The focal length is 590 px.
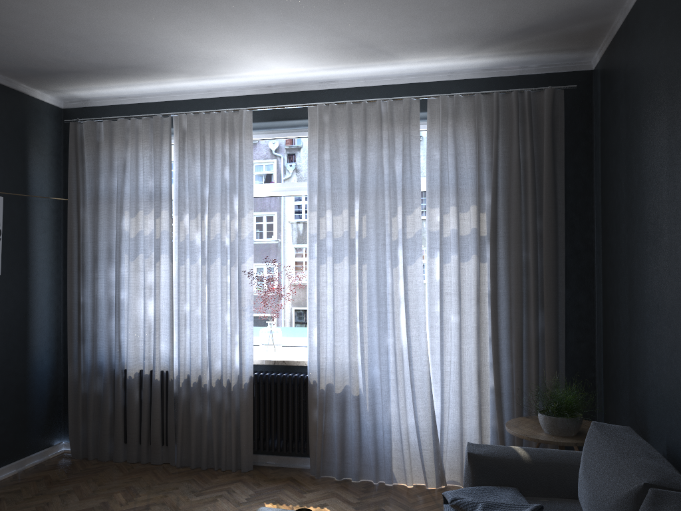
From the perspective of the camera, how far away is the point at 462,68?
4.31 meters

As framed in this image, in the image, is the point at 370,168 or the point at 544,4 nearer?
the point at 544,4

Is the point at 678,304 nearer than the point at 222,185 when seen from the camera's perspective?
Yes

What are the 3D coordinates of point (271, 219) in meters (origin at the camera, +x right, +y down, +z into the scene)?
(-0.58, -0.38, 4.91)

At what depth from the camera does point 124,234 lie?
4.80 meters

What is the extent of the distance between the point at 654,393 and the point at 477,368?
1.40 meters

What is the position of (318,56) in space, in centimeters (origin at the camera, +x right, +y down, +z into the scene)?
(-15, -143, 405)

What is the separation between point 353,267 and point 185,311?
1.39 m

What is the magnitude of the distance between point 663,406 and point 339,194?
98.5 inches

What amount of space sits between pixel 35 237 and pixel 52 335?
83cm

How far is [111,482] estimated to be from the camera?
4.28 meters

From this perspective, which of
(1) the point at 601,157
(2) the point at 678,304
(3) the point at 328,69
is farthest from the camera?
(3) the point at 328,69

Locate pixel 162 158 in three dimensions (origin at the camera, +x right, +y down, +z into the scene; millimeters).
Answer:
(-1427, -857, 4732)

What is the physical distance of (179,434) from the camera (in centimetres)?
459

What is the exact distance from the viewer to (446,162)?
13.7 feet

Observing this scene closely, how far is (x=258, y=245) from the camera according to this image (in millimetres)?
4927

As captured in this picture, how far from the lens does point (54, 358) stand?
16.3 ft

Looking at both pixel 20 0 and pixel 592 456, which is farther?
pixel 20 0

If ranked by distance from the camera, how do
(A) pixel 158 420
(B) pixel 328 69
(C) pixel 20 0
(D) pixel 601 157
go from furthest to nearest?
(A) pixel 158 420, (B) pixel 328 69, (D) pixel 601 157, (C) pixel 20 0

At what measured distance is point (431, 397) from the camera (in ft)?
13.8

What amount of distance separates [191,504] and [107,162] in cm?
273

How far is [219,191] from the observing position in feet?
15.1

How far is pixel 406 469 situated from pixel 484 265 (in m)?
1.54
